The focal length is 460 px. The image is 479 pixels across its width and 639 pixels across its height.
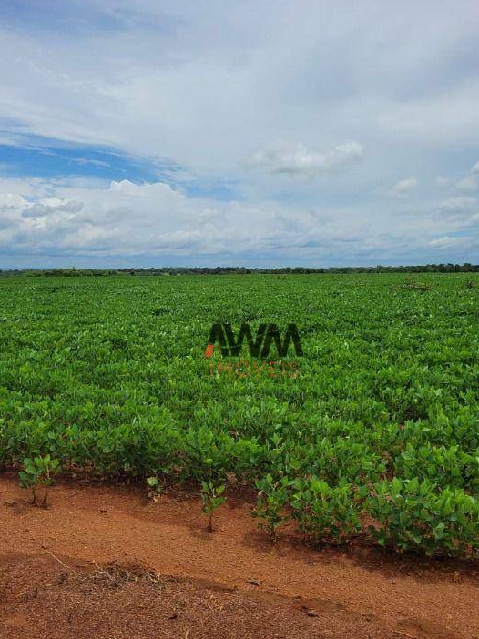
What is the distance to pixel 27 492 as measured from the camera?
5221 millimetres

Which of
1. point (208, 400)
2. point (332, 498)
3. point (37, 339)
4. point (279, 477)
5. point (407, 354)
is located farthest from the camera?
point (37, 339)

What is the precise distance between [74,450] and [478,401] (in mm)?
6378

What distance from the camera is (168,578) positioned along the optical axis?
11.7ft

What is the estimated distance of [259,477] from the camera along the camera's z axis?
17.0 ft

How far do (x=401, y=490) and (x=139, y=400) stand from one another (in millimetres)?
4219

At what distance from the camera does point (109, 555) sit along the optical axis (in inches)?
154

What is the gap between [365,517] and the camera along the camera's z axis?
15.1 ft

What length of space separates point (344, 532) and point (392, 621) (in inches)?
44.9

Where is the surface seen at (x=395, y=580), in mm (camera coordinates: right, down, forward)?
(1277, 2135, 3679)

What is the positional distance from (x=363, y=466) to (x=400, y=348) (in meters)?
8.05

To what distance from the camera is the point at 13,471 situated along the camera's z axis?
5.81m

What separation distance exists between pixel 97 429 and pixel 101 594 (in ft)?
9.94

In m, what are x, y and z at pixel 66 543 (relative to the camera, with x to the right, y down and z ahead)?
(-1.58, 2.05, 4.10)

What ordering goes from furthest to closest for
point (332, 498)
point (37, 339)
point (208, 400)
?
point (37, 339), point (208, 400), point (332, 498)

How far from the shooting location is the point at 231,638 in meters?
2.89

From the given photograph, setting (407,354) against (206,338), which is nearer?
(407,354)

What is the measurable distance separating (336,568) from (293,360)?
6983 millimetres

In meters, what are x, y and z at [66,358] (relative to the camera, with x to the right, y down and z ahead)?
(-4.21, 0.95, 11.04)

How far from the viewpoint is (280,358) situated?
11.1 meters

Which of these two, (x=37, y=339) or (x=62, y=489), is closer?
(x=62, y=489)

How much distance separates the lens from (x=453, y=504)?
391 centimetres

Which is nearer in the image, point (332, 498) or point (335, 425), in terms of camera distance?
point (332, 498)
